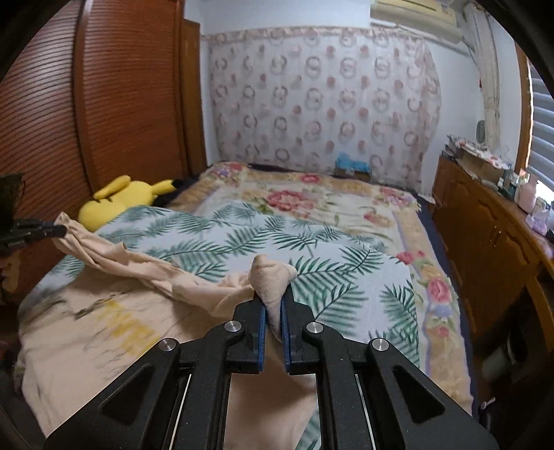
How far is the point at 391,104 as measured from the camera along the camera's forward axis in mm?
1403

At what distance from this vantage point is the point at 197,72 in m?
1.64

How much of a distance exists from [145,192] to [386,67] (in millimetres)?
2018

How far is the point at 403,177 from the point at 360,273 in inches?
72.87

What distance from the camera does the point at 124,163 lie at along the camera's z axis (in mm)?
858

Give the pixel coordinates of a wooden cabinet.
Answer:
[491, 235]

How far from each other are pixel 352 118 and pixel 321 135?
340 millimetres

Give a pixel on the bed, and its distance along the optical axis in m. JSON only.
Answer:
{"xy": [346, 221], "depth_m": 0.923}

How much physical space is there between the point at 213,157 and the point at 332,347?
2.48 m

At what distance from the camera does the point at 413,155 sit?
5.076 feet

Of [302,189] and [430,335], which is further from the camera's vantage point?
[302,189]

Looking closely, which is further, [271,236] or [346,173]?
[346,173]

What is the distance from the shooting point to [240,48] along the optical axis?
1.52 metres

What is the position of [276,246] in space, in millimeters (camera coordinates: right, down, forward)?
(8, 28, 358)

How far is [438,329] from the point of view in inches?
16.90

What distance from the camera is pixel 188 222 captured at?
0.43 m

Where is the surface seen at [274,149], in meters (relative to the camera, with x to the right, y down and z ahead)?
(0.026, -0.803, 2.027)

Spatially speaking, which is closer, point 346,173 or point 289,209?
point 289,209

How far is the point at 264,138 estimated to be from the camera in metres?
2.00
